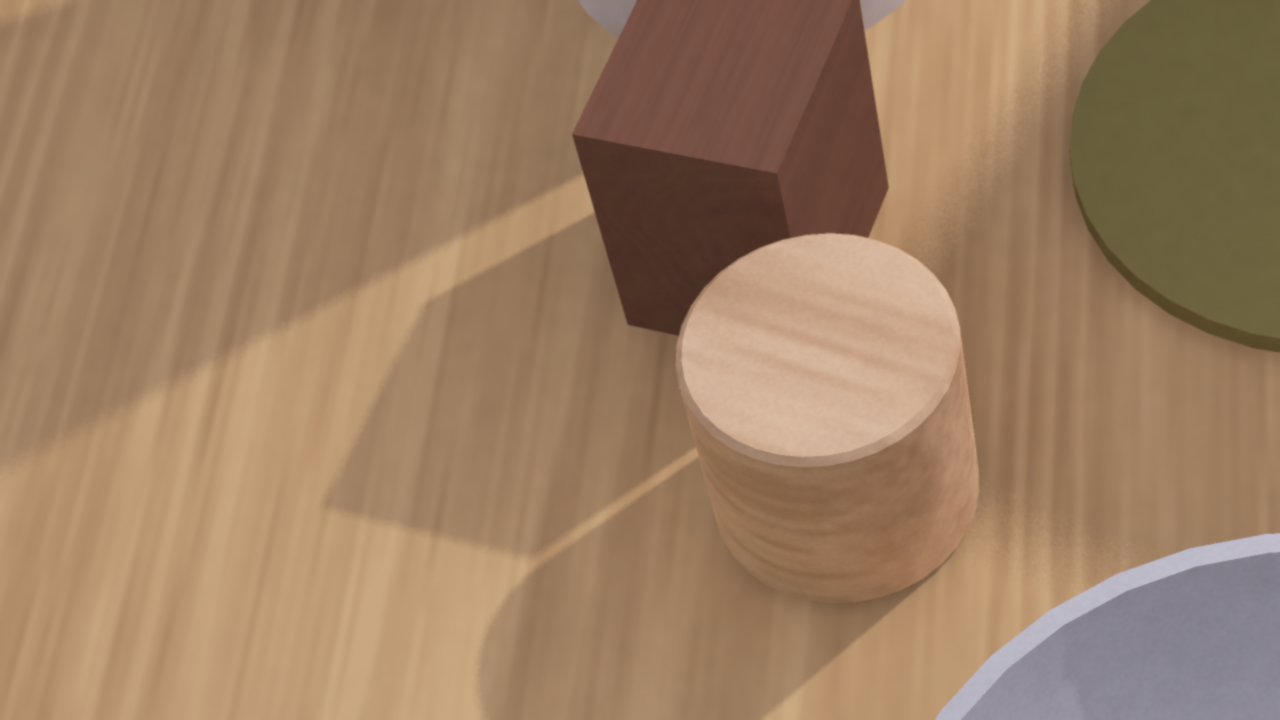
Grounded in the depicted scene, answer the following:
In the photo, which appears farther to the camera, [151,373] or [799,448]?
[151,373]

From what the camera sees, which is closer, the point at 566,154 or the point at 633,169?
the point at 633,169

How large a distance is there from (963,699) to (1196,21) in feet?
0.529

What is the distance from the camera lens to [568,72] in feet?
1.695

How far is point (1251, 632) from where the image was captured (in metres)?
0.396

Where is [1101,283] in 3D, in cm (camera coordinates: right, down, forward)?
(7.7, -1.3, 46.9)

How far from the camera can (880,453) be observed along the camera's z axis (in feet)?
1.345

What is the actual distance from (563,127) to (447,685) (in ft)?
0.374

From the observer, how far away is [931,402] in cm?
41.2

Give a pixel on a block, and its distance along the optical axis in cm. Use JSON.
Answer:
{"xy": [727, 141], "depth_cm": 43.4}

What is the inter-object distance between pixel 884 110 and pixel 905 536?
9.9 cm

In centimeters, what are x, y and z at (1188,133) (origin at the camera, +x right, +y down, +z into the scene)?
(9.3, -3.8, 47.9)

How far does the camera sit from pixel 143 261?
508 millimetres

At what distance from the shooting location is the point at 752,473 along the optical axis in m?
0.416

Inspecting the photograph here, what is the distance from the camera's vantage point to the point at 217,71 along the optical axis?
53.2 centimetres

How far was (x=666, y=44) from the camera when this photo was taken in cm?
44.8

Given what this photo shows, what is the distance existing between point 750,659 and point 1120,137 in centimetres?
11.4

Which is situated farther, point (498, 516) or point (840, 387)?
point (498, 516)
